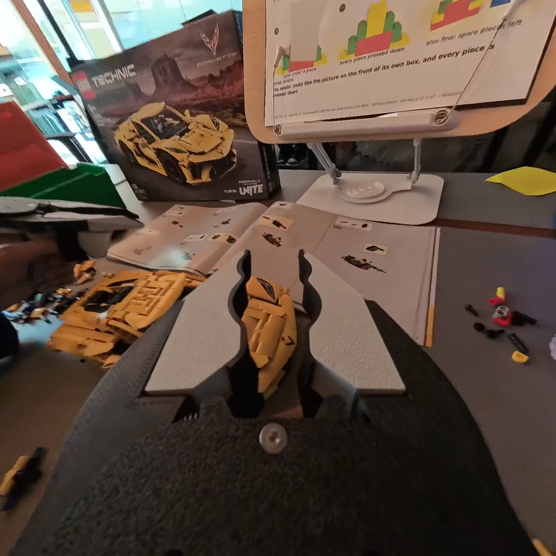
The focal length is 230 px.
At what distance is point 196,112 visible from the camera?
0.409 metres

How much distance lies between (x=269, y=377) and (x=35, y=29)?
240.18 inches

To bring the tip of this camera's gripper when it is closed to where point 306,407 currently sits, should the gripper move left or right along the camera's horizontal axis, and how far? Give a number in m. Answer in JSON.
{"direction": "right", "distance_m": 0.024}

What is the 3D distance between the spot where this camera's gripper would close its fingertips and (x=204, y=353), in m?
0.091

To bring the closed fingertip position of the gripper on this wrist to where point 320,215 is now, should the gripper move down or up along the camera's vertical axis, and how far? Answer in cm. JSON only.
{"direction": "up", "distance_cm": 8.5}

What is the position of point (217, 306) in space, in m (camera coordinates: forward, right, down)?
(0.091, -0.023, 0.011)

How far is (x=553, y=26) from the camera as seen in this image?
7.22 inches

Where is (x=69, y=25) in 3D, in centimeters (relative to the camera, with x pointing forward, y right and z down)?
(400.6, -358.3, -433.9)

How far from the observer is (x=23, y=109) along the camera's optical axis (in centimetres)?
312.3

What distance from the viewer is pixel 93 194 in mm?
528

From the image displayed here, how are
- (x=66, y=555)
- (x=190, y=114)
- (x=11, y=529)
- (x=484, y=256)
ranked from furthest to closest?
(x=190, y=114) > (x=484, y=256) > (x=11, y=529) > (x=66, y=555)

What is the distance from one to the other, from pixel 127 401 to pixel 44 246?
338 mm

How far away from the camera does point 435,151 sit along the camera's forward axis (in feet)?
6.862

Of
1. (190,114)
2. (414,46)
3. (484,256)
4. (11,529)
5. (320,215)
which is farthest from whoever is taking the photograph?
(190,114)

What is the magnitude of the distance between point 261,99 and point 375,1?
0.524 ft

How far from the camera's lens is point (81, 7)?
158.19 inches

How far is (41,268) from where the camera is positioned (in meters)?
0.295

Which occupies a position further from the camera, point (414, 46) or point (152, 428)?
point (414, 46)

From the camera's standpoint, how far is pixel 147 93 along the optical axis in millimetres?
419

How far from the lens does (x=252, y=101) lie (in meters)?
0.344

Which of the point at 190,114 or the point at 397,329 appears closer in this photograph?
the point at 397,329

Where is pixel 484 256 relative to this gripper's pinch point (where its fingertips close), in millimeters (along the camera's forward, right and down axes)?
(114, 237, -9)

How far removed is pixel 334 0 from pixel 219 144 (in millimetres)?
252

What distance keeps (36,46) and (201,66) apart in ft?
19.166

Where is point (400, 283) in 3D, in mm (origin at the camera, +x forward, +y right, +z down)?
(261, 138, 6)

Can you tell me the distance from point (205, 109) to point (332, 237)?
1.027ft

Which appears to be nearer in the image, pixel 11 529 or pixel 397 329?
pixel 397 329
